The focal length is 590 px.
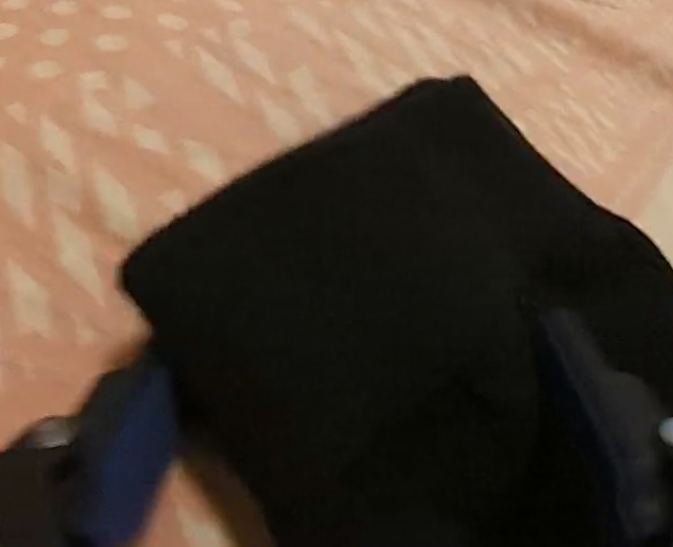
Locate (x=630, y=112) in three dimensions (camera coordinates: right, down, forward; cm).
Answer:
(13.5, -7.0, 23.4)

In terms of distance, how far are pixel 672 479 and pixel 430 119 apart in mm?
96

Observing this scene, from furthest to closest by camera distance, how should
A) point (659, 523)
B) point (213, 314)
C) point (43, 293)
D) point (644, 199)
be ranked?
point (644, 199)
point (43, 293)
point (213, 314)
point (659, 523)

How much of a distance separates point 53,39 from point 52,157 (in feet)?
0.172

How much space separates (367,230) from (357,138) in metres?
0.022

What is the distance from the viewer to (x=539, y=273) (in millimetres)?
132

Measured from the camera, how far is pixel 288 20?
19.4 cm

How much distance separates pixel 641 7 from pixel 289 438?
355 millimetres

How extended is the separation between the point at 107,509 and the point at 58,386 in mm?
49

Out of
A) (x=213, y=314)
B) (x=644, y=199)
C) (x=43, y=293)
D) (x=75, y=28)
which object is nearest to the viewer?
(x=213, y=314)

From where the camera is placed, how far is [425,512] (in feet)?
0.327

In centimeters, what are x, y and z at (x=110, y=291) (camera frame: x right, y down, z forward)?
(-5.1, 0.5, 12.6)

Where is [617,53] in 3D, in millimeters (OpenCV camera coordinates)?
(145, -109, 258)

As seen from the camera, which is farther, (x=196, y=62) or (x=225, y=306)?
(x=196, y=62)

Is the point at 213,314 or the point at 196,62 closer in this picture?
the point at 213,314

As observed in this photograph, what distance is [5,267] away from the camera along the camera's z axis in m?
0.119

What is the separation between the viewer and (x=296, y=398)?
0.097 metres

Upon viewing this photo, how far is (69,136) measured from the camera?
0.142 meters

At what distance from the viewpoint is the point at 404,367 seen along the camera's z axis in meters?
0.103

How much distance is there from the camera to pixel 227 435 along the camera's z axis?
9.9cm

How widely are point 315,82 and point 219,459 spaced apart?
0.397ft

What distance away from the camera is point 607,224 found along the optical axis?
0.475ft
